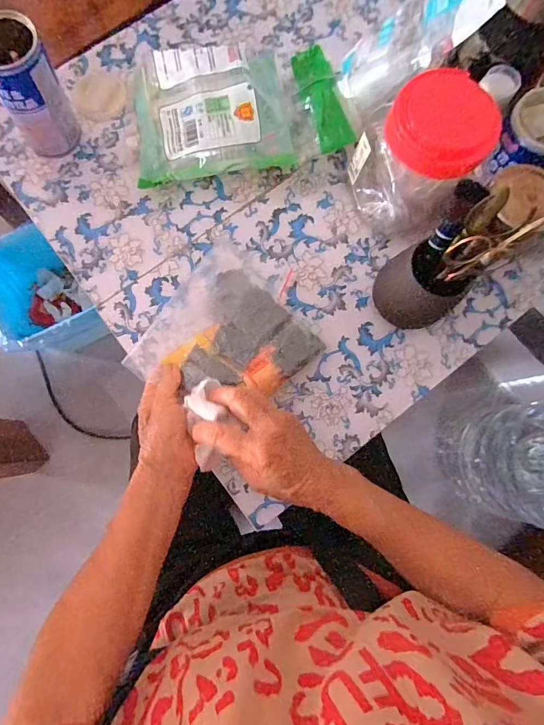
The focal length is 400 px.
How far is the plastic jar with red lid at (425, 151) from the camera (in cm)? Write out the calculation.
Endpoints: (478, 83), (363, 219)
Physical size: about 18.3 cm
Size in the image = sqrt((478 - 363)^2 + (219 - 83)^2) = 178 px
Depth = focal length * physical size / size in the image = 400 * 18.3 / 178 = 41.1 cm
